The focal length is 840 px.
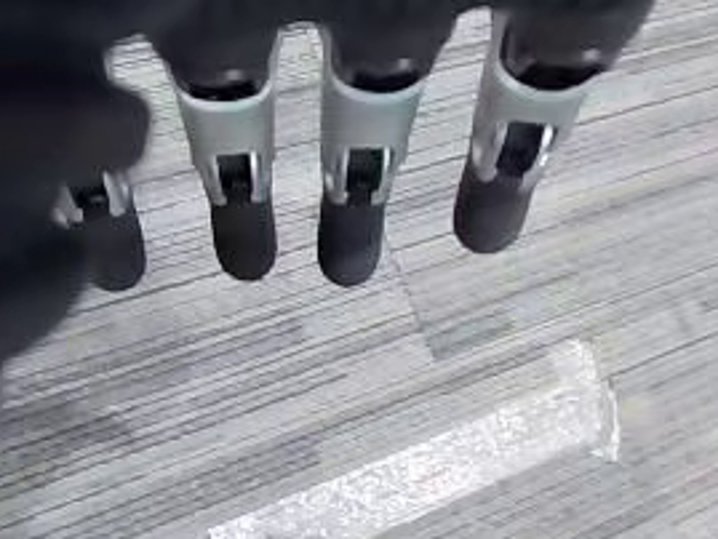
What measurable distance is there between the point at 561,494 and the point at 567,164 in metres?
0.300

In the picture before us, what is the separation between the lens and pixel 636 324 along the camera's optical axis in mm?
782

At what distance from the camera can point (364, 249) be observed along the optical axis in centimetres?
20.4

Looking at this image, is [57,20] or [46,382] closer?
[57,20]

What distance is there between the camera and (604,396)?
0.742 meters

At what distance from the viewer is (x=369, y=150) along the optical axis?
0.549 feet

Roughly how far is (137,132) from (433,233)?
660 millimetres

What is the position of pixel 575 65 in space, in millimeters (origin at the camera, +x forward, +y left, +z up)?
(130, -29, 28)

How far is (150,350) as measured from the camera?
1.939 ft

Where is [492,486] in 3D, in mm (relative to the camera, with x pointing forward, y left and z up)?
(669, -105, -173)

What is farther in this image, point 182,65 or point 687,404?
point 687,404

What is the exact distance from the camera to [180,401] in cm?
58.7

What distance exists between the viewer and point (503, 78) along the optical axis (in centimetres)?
13.8

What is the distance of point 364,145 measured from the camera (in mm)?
165

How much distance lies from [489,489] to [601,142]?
0.357 meters

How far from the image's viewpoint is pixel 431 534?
24.93 inches

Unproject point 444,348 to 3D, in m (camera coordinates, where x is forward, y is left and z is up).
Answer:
(0.694, -0.068, -0.065)

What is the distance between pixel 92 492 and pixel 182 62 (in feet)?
1.583

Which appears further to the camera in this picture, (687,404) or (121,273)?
(687,404)

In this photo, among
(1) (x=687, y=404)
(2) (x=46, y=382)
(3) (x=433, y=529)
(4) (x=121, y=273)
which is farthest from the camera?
(1) (x=687, y=404)

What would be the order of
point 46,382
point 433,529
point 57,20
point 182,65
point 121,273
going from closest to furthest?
1. point 57,20
2. point 182,65
3. point 121,273
4. point 46,382
5. point 433,529

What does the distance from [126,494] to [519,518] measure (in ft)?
1.027

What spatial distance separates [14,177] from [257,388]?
0.567 metres
